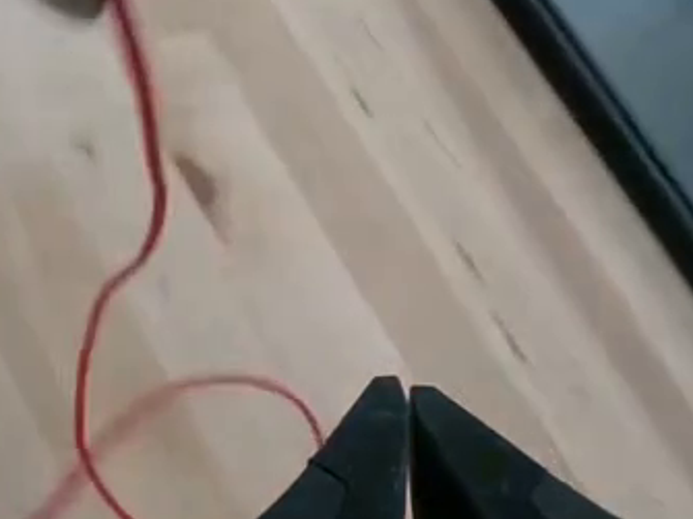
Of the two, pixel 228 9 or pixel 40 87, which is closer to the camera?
pixel 40 87

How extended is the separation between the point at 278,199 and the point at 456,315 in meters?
0.092

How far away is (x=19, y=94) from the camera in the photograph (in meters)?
0.259

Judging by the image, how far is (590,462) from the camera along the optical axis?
0.287 meters

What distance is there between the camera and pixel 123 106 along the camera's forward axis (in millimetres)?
274

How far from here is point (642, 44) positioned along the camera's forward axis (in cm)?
188.2

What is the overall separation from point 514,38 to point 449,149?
0.344 feet

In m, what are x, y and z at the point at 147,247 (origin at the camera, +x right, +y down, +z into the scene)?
(-0.075, -0.004, 0.252)

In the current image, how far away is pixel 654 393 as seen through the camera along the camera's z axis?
0.318 m

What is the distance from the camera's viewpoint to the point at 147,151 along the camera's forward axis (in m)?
0.270

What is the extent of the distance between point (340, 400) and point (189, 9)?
0.189m

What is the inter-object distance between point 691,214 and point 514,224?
0.106 metres

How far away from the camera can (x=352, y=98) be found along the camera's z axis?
0.325m

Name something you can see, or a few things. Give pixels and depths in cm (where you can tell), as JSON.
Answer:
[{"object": "table", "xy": [342, 230], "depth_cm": 28.9}, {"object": "red cord", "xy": [158, 207]}]

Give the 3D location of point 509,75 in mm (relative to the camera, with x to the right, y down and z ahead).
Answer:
(91, -102, 379)

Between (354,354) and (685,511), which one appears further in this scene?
(685,511)

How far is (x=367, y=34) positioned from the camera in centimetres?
34.8
